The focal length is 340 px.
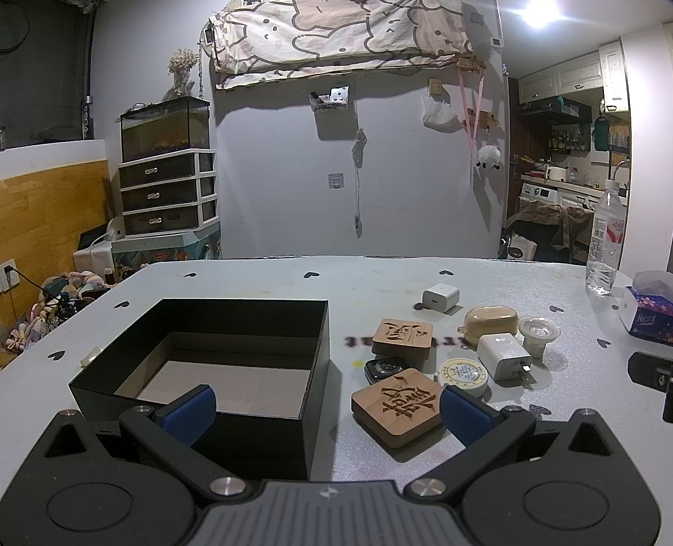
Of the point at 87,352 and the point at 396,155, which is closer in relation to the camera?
the point at 87,352

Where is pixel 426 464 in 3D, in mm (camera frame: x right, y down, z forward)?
(69, 142, 218)

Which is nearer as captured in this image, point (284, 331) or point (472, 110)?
point (284, 331)

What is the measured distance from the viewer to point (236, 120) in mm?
1177

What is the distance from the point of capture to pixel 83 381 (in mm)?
208

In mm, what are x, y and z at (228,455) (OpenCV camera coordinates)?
(-72, 120, 192)

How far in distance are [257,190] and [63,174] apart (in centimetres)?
81.3

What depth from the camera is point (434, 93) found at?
1.093 meters

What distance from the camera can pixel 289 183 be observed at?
1.257 metres

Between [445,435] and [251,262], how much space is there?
22.27 inches

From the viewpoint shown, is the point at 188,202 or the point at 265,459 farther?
the point at 188,202

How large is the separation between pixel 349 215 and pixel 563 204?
6.618 feet

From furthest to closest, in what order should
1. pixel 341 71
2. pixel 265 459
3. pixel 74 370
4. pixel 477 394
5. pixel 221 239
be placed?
pixel 221 239, pixel 341 71, pixel 74 370, pixel 477 394, pixel 265 459

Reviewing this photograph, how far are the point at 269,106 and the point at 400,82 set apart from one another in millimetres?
490

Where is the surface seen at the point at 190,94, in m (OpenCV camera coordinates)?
(-0.573, -0.738, 1.139)

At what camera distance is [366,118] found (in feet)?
3.795

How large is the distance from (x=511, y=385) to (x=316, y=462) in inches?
8.37

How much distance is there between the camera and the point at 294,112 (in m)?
1.162

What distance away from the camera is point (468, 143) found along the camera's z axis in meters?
1.147

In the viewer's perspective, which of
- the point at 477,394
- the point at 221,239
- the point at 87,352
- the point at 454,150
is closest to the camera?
the point at 477,394

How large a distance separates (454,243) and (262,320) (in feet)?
3.585

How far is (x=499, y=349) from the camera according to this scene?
318 millimetres

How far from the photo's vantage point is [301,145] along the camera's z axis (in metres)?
1.205
